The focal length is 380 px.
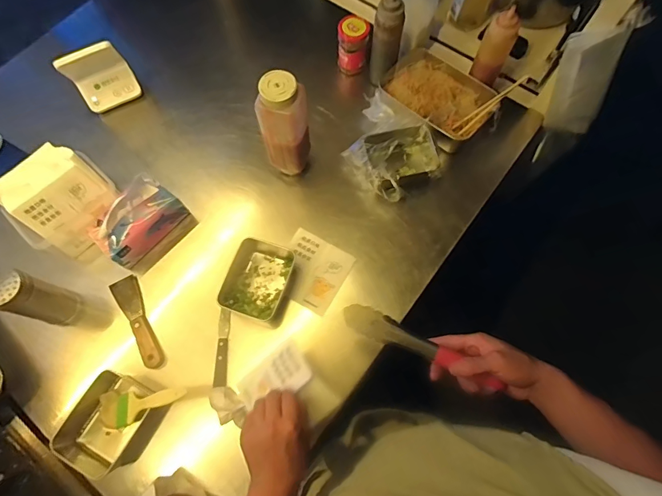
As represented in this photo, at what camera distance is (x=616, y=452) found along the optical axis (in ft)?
1.435

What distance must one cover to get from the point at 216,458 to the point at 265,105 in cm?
57.0

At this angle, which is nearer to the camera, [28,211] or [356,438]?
[356,438]

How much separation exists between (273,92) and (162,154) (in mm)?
342

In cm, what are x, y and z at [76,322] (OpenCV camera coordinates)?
(-47.3, 13.8, 71.1)

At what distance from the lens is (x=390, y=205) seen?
76.5 cm

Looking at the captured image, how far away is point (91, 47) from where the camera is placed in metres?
0.747

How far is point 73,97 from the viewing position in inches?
32.25

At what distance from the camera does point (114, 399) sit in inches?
25.27

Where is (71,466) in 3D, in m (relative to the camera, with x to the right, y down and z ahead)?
(-0.399, 0.335, 0.588)

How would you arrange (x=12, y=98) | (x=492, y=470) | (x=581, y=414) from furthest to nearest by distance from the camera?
(x=12, y=98)
(x=581, y=414)
(x=492, y=470)

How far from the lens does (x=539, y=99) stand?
2.710ft

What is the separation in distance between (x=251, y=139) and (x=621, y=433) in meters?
0.758

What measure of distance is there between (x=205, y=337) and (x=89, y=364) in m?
0.219

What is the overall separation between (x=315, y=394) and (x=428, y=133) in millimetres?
516

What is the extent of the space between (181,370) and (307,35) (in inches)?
41.86

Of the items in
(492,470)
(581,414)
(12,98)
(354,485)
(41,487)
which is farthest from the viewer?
(12,98)

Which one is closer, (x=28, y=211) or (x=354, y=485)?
(x=354, y=485)

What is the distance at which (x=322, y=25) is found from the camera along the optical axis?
1.180 metres

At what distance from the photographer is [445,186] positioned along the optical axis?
73.9 centimetres

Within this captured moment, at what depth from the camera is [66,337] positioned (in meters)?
0.713

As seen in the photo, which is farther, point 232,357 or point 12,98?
point 12,98

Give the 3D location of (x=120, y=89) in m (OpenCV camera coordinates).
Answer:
(-0.458, -0.344, 0.832)
